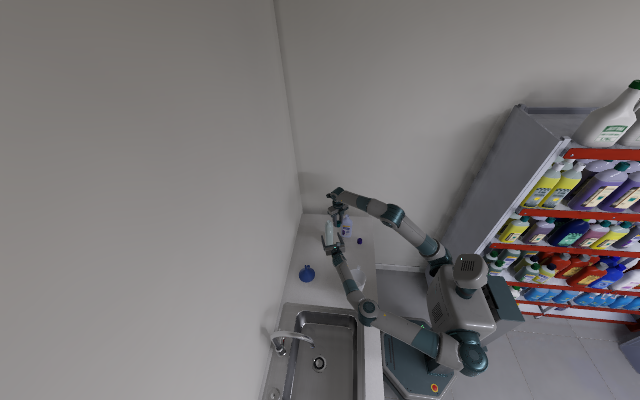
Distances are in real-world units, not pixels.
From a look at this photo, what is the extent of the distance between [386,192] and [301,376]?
53.24 inches

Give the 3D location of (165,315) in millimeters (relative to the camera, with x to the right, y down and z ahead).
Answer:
(-346, 259, 509)

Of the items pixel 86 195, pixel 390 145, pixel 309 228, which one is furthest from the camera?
pixel 309 228

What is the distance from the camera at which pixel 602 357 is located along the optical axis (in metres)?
1.919

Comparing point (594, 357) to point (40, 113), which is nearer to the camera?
point (40, 113)

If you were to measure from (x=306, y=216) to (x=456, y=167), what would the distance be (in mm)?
1206

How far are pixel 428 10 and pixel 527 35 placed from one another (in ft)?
1.577

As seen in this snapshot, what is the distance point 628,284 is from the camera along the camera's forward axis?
4.934ft

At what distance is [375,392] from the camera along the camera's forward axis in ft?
3.700

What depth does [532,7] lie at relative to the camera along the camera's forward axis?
0.990 m

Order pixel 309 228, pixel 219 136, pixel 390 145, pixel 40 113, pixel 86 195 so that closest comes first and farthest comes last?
pixel 40 113
pixel 86 195
pixel 219 136
pixel 390 145
pixel 309 228

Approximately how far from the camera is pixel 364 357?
1.231 m

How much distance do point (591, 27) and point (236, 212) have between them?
67.99 inches

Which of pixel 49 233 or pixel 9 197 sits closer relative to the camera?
pixel 9 197

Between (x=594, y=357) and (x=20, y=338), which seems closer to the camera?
(x=20, y=338)

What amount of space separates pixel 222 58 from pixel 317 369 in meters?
1.598

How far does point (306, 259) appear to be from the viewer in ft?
5.534

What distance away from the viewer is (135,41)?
1.336ft

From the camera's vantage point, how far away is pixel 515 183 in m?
1.228

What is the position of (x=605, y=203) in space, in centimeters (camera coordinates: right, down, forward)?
(148.2, 1.8, 117.8)

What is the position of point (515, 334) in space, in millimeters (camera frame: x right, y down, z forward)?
(1781, 1225, 2068)

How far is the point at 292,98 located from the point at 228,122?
2.484 ft

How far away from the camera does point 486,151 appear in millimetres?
1474
